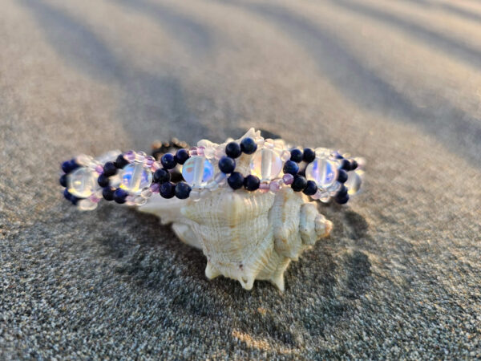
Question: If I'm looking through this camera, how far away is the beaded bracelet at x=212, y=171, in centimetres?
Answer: 11.1 cm

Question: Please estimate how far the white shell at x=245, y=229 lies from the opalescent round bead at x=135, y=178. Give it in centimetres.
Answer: 2.8 cm

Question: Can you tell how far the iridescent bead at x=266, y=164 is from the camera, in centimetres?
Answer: 11.2 cm

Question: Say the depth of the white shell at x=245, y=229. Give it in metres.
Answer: 0.114 m

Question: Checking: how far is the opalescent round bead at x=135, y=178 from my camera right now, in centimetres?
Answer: 11.5 cm

